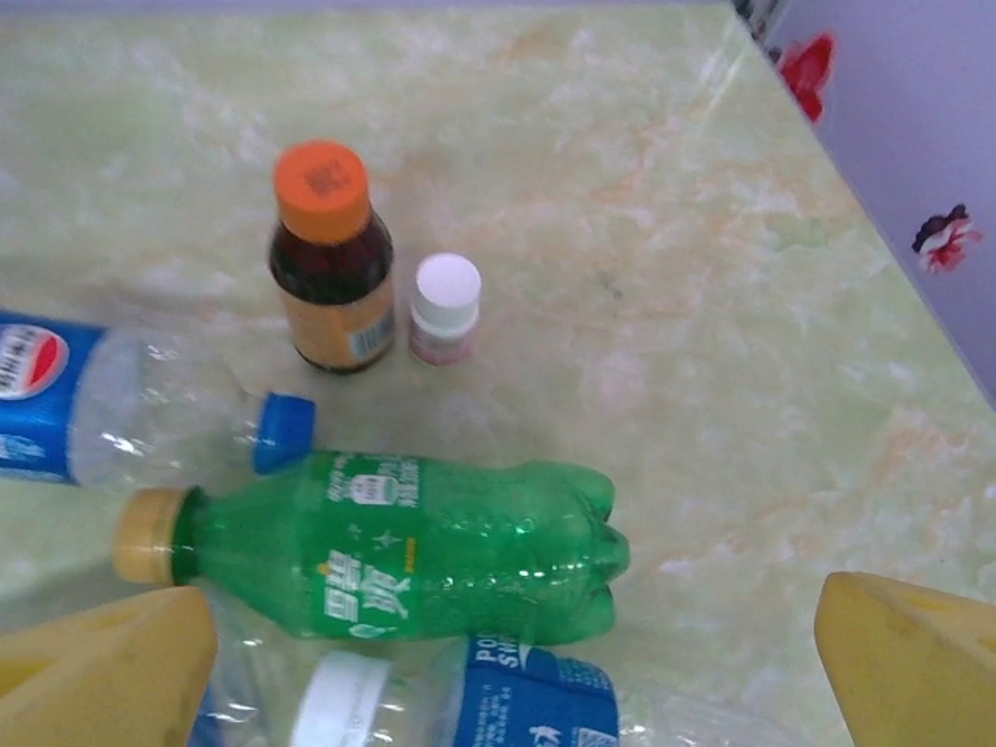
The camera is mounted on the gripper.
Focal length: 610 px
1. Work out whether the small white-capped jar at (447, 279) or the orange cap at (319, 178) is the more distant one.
The small white-capped jar.
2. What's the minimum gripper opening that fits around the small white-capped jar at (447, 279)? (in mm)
Roughly 26 millimetres.
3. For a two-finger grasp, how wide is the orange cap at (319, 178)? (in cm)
Roughly 2.7 centimetres.
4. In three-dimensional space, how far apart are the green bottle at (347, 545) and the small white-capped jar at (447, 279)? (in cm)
Roughly 10.8 centimetres.
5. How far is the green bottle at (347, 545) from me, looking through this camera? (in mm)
Roughly 177 millimetres.
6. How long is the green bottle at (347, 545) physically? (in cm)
Roughly 16.1 centimetres.
